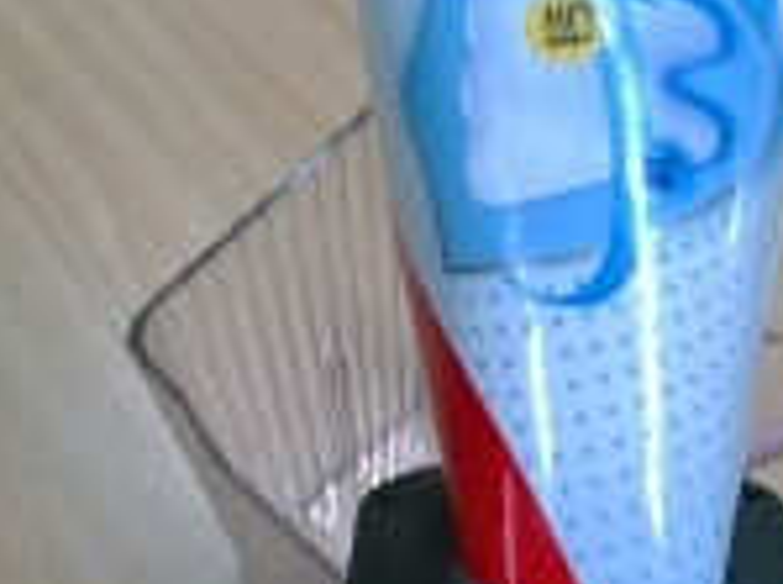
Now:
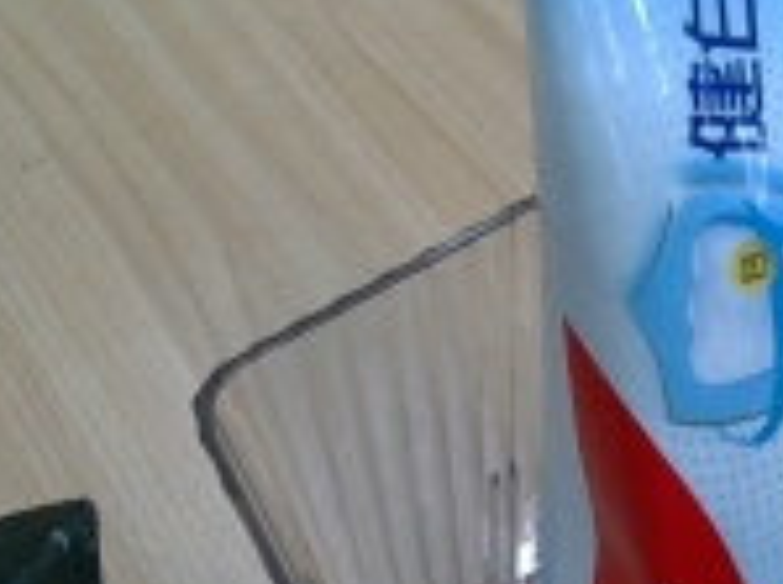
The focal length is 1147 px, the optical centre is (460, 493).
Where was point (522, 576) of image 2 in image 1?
[361, 440]
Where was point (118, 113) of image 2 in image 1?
[0, 76]
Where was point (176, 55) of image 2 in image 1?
[47, 24]
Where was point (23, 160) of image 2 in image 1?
out of view
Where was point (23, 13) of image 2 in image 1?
out of view
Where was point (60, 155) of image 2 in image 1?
out of view
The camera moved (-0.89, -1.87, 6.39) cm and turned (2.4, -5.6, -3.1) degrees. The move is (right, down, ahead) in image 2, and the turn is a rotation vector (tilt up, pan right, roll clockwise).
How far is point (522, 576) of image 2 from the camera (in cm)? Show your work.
In image 1: (361, 440)
Lens distortion: small
Corrected for the turn = (361, 440) rotated by (-2.4, 5.6, 3.1) degrees = (475, 486)
Shift in y = 486 - 576 = -90 px
Pixels from centre = 486 - 493 = -7 px
Depth = (focal length * move down - pixels from centre * move ahead) / shift = (1147 * (-1.87) - (-7) * 6.39) / (-90) = (-2144.89 - (-44.73)) / (-90) = -2100.16 / (-90) = 23.3 cm
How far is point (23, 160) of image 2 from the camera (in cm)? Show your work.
In image 1: out of view, so can't triangulate
Estimated depth ~ 29.9 cm
